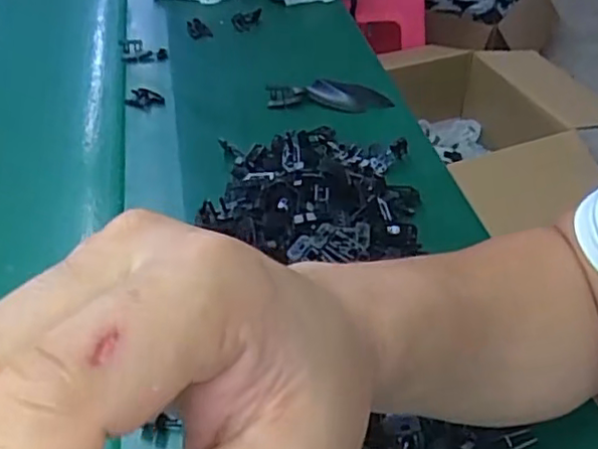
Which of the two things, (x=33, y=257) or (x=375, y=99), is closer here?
(x=33, y=257)

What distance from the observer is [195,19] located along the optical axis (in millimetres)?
791

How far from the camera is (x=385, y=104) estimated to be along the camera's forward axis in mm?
675

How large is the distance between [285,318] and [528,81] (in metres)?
1.460

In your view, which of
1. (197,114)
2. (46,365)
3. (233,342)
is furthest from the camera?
(197,114)

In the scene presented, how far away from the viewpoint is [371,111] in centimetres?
66.1

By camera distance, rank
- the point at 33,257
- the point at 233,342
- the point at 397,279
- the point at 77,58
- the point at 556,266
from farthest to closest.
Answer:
the point at 77,58
the point at 33,257
the point at 556,266
the point at 397,279
the point at 233,342

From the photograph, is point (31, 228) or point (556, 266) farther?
point (31, 228)

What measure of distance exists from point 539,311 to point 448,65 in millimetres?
1083

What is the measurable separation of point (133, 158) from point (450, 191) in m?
0.294

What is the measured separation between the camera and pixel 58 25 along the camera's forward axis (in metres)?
0.805

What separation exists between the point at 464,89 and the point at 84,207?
1.027m

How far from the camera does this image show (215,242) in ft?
0.480

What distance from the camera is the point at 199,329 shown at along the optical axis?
0.436 feet

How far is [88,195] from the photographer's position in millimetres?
553

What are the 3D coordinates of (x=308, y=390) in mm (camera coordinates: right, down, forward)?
(2, 40, 159)

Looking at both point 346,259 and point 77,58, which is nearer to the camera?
point 346,259

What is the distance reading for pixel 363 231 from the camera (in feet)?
1.527

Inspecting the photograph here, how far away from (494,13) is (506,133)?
1.811 ft

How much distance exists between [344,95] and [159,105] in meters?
0.191

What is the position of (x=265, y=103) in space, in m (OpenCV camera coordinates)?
(-0.034, -0.126, 0.664)

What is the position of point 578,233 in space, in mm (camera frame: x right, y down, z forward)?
(155, 5, 350)

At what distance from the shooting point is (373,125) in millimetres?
641
